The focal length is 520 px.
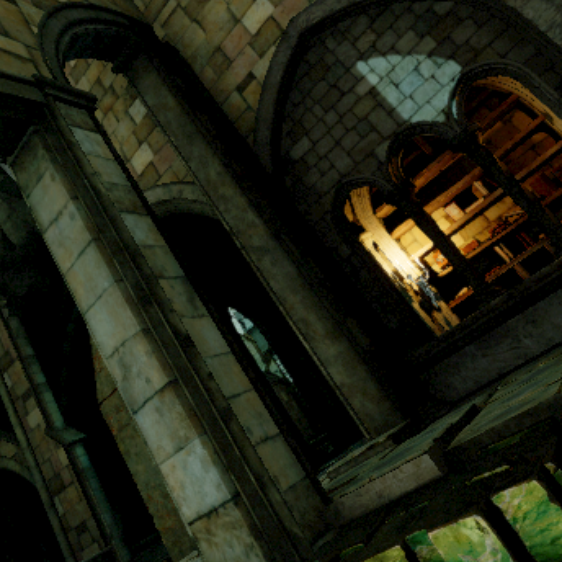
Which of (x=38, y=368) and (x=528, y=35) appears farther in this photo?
(x=38, y=368)

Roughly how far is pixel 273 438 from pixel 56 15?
5993 mm

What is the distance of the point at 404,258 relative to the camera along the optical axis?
1056 cm

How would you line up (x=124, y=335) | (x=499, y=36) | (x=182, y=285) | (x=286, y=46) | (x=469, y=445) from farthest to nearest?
(x=286, y=46), (x=499, y=36), (x=182, y=285), (x=124, y=335), (x=469, y=445)

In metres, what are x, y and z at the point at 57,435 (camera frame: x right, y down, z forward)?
(-8.24, 5.68, 18.10)

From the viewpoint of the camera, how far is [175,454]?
150 inches

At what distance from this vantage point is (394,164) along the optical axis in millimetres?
7288

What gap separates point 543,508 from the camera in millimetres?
2282

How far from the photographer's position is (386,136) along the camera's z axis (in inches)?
289

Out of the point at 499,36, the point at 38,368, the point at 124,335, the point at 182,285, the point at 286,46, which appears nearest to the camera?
the point at 124,335

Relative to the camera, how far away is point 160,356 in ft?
12.9

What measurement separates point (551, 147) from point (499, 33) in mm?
3401

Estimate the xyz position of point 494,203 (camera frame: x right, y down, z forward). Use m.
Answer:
(3.68, -1.40, 10.22)

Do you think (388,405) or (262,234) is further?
(262,234)

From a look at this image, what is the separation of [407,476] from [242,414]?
118 cm

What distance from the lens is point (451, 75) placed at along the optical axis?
697 centimetres

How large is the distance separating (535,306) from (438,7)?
3873 millimetres

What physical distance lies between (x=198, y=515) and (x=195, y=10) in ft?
26.6

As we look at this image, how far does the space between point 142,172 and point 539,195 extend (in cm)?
689

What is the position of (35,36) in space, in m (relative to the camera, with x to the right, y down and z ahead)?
(-2.78, -2.76, 5.45)

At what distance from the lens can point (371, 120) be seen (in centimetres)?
743

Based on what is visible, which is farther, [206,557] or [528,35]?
[528,35]

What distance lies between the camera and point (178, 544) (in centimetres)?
836
